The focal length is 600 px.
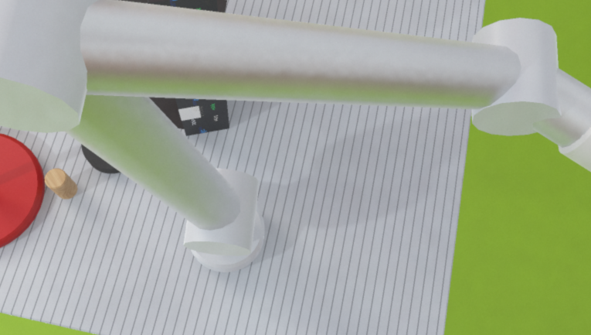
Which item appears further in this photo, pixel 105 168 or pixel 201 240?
pixel 105 168

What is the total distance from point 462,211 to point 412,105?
1283 mm

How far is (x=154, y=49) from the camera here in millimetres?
341

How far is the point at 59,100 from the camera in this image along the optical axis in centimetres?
30.5

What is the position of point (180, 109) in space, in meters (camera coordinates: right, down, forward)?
(-0.137, -0.069, 0.719)

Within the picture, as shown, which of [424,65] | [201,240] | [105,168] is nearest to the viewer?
[424,65]

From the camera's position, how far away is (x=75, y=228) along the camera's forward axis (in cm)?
75.1

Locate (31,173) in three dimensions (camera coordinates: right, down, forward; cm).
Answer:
(-33.0, 0.8, 75.2)

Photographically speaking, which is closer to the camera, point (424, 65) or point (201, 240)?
point (424, 65)

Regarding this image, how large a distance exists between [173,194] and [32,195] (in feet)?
1.06

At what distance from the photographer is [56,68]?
304 millimetres

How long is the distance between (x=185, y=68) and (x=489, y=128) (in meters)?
0.31

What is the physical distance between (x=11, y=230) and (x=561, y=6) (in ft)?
5.89

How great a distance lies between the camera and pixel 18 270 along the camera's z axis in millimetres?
731

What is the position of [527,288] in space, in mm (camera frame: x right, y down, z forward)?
(625, 327, 1630)

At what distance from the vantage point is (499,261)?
1649 mm

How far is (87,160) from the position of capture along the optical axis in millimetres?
761

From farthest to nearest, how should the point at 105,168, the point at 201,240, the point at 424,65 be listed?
the point at 105,168 > the point at 201,240 > the point at 424,65

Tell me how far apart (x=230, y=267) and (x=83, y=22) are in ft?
1.45

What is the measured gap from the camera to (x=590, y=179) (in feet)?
5.73

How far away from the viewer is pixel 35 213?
0.74 metres

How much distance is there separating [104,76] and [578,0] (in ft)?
6.44
